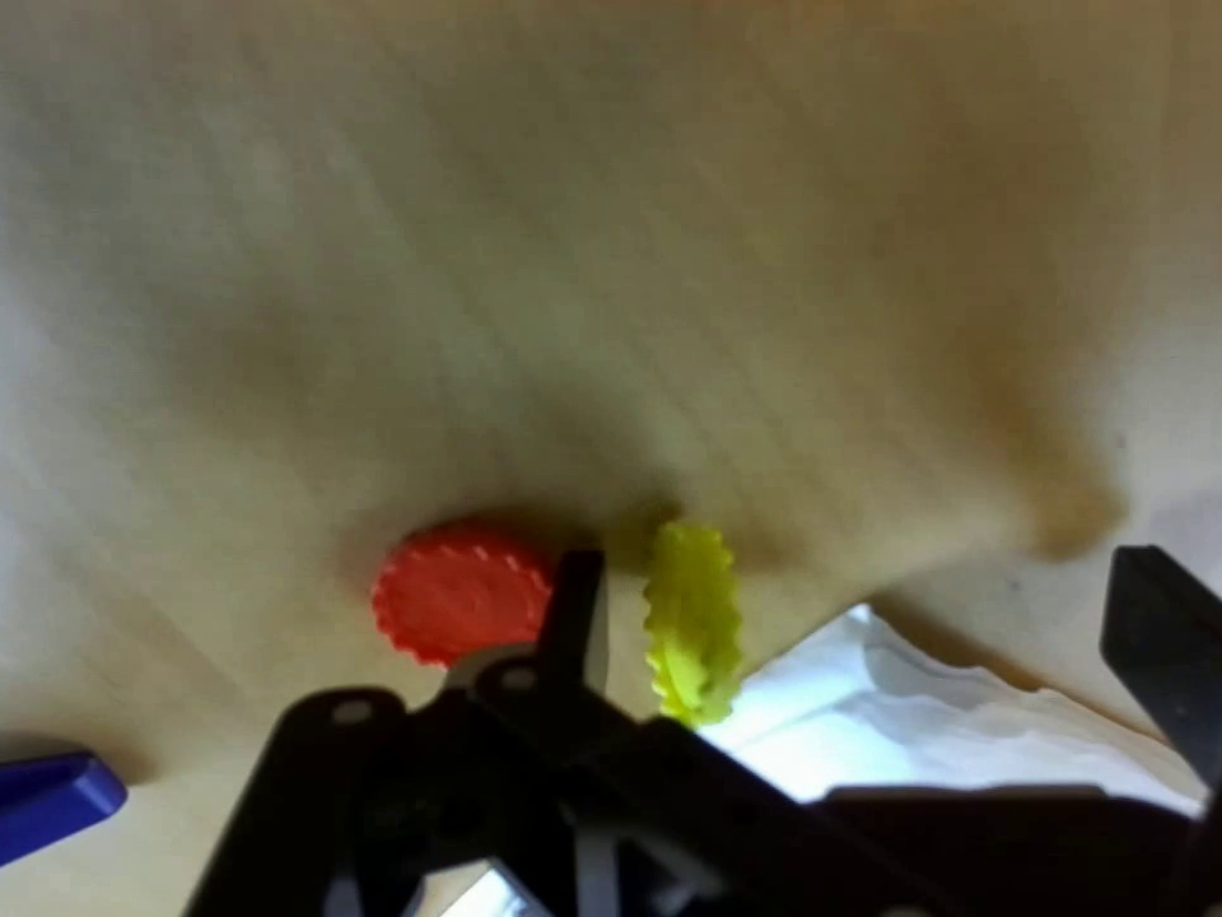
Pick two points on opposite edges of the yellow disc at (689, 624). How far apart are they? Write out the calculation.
Physical span ~ 1.6 cm
Endpoints: (643, 624), (741, 624)
Span in pixels = 741 - 643 = 98 px
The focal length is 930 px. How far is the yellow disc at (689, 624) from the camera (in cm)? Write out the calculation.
Depth = focal length * physical span / span in pixels = 930 * 1.6 / 98 = 15.2 cm
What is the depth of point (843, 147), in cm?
11.5
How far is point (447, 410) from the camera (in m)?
0.138
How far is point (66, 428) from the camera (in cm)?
13.9
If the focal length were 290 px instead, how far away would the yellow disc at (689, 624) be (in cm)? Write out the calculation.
Depth = focal length * physical span / span in pixels = 290 * 1.6 / 98 = 4.7 cm
